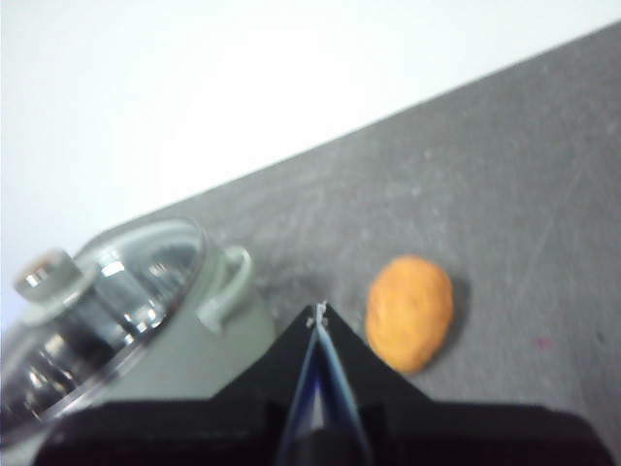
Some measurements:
Compared with the fingertips, the rounded orange-brown potato sits off to the side by 3in to the right.
Aiming the end effector at the lid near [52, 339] requires, in the camera image, a move down.
The arm's lateral step to align the jaws with the lid is 10in to the left.
For the fingertips to be even with the lid, the arm must advance 10in.
